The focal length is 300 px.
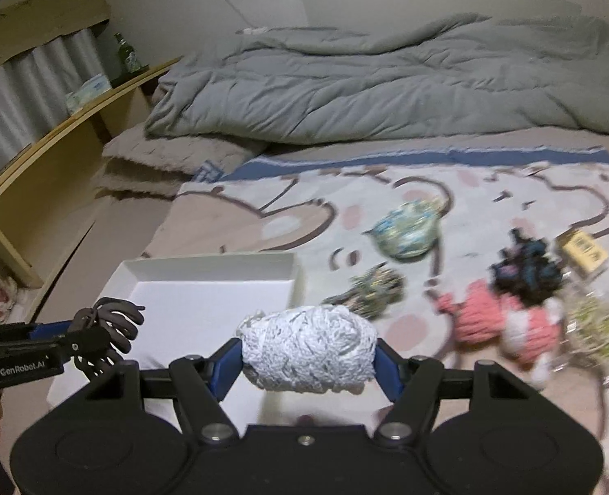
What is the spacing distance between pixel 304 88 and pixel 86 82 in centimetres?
78.8

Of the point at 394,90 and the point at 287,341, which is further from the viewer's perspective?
the point at 394,90

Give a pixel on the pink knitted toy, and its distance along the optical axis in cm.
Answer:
(502, 327), 22.8 cm

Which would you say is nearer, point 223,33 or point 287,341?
point 287,341

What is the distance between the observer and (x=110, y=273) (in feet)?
1.764

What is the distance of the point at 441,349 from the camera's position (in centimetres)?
26.2

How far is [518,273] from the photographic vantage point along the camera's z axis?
0.829ft

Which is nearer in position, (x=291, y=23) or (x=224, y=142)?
(x=224, y=142)

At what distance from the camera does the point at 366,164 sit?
514 millimetres

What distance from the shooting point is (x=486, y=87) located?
53.4 centimetres

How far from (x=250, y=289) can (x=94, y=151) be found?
998 millimetres

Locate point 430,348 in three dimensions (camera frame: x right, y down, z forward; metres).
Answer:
(0.122, 0.097, 0.266)

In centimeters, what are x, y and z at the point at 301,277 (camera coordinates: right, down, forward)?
(-0.4, 3.5, 35.6)

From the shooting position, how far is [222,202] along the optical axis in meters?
0.551

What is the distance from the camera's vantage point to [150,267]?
433mm

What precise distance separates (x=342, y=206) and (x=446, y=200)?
0.159m

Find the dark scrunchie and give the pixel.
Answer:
[527, 271]

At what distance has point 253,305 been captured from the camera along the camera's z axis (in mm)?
372

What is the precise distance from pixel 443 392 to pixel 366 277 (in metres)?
0.242
